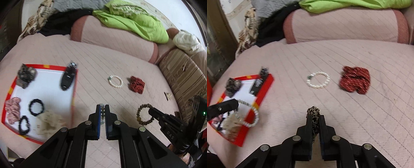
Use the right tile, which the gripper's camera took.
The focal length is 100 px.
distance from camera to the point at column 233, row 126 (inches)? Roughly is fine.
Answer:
8in
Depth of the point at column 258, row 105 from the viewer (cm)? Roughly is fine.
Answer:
28cm
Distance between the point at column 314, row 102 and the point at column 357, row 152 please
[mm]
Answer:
198mm
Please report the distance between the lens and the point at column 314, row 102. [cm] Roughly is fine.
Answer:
25cm
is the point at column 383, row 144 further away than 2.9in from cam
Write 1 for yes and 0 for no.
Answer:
1
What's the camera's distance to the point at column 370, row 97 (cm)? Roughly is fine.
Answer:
22cm
